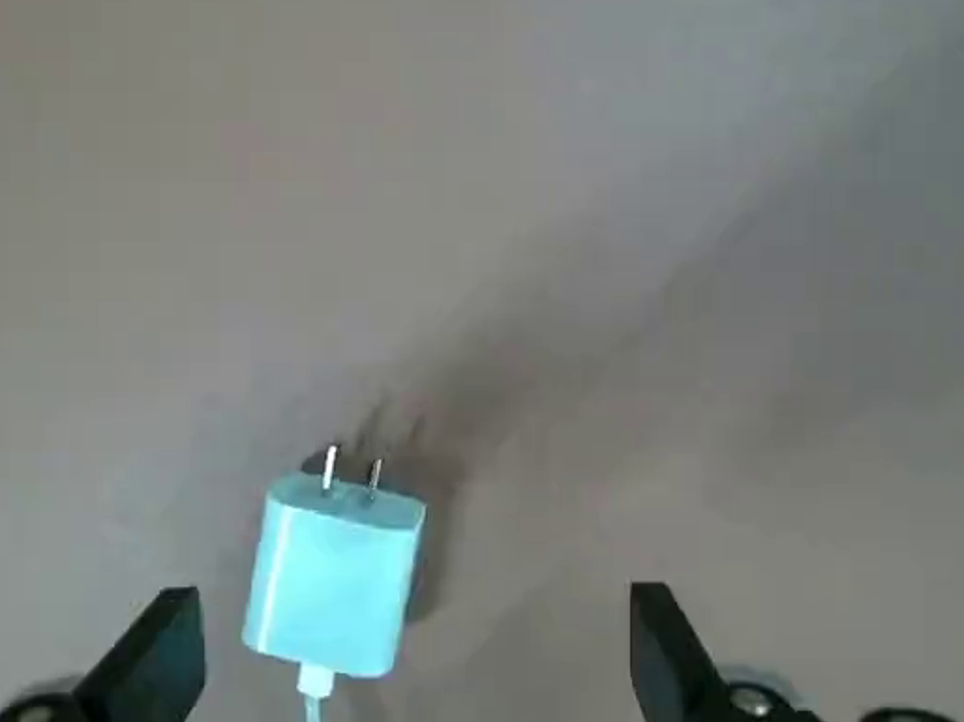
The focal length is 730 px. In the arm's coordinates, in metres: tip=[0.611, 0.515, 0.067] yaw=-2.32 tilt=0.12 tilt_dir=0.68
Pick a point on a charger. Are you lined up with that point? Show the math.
Charger: at (336, 552)
Spot straight below the gripper: (456, 504)
Offset right in the picture ≈ -0.028 m
Offset up in the picture ≈ -0.005 m
Picture right, in the arm's axes = (cos(yaw), sin(yaw)) = (cos(-2.32), sin(-2.32)) = (-0.681, -0.732)
Picture up, in the arm's axes = (-sin(yaw), cos(yaw)) = (0.732, -0.681)
Move = offset right * picture right + offset up * picture up = -0.028 * (-0.681, -0.732) + (-0.005) * (0.732, -0.681) = (0.015, 0.024) m
Target = tip + move = (0.611, 0.515) + (0.015, 0.024) = (0.626, 0.539) m
Distance to move = sqrt(0.015^2 + 0.024^2) = 0.028 m
Lined up (within 0.02 m)? 0.028 >= 0.02, so no
